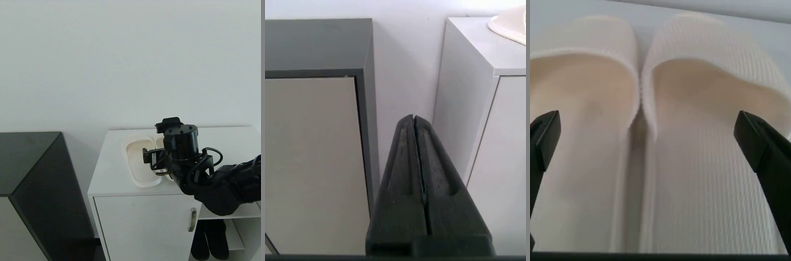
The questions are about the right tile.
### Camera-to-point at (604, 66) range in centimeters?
25.4cm.

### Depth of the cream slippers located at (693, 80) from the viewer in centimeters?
25.3cm.

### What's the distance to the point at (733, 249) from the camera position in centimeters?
16.7cm.

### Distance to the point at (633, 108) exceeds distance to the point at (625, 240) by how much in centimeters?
7.0cm.

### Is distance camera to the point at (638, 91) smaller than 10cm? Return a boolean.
False

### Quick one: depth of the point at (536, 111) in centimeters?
23.4cm.

